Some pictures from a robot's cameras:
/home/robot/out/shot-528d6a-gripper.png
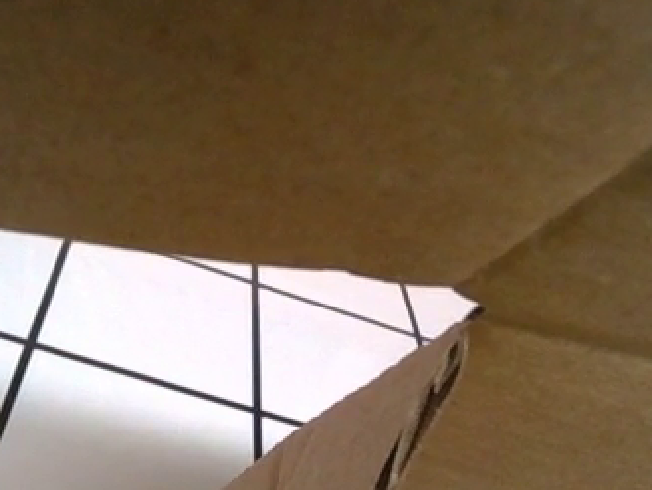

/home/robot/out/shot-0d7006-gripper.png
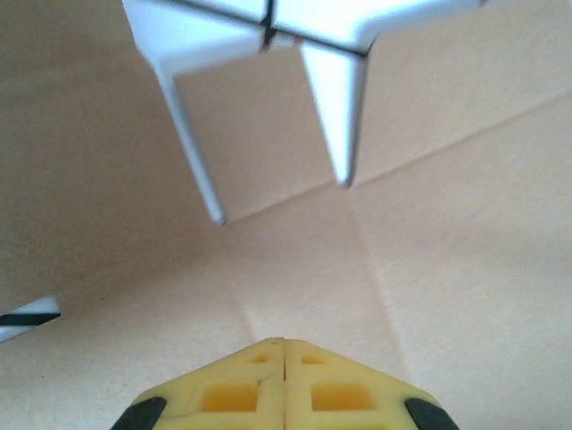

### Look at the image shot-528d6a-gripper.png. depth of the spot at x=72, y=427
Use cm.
28.1

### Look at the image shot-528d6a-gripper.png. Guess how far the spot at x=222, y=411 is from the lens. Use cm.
32.7

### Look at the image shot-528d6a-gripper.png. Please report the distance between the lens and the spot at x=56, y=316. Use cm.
32.9

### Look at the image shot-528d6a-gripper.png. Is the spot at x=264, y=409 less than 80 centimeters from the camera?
yep

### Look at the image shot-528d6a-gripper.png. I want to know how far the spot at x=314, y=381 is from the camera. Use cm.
37.0

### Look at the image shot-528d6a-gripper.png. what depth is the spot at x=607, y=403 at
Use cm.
9.7

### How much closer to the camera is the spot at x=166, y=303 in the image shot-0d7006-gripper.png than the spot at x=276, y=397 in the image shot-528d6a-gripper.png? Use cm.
23.3

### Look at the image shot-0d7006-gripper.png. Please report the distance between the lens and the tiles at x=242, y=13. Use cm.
12.5

